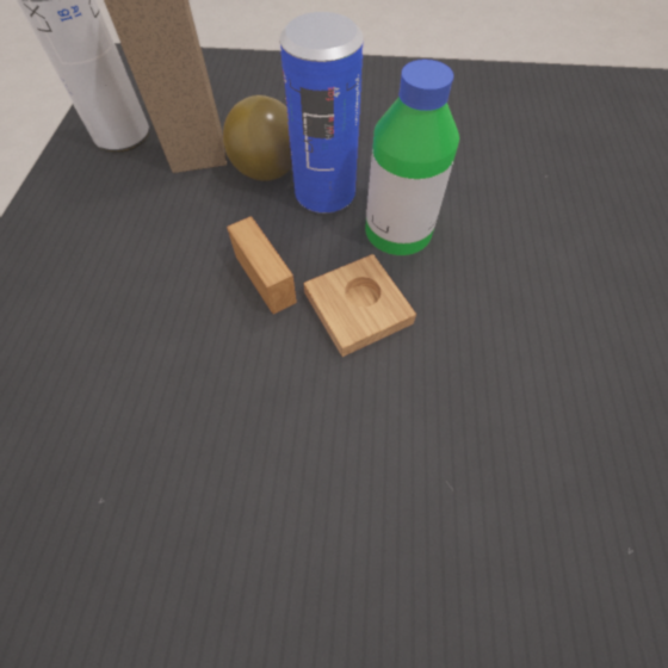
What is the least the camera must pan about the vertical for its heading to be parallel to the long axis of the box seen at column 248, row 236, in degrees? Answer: roughly 31 deg
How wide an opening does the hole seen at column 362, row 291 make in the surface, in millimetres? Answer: roughly 27 millimeters
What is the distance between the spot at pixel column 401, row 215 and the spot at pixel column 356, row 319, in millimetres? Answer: roughly 83 millimeters
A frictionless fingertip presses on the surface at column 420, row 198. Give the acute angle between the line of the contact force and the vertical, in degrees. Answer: roughly 90 deg
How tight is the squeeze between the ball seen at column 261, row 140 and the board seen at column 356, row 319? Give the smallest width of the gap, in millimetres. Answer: roughly 108 millimeters
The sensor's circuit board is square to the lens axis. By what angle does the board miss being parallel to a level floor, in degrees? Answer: roughly 29 deg
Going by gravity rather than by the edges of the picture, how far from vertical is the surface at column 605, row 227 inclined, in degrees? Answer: roughly 90 deg
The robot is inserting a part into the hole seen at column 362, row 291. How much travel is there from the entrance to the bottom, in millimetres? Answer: roughly 12 millimeters
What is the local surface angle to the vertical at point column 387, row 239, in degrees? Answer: roughly 1 deg
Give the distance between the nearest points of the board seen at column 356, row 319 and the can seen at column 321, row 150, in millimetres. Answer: roughly 61 millimeters
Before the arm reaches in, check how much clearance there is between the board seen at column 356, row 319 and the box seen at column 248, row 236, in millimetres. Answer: roughly 10 millimeters
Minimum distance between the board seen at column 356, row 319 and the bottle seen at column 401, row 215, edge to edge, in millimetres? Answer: roughly 17 millimeters
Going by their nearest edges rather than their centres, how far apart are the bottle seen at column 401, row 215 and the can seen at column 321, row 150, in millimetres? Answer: roughly 20 millimeters
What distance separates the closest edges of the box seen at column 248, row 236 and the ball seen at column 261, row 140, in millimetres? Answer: roughly 59 millimeters
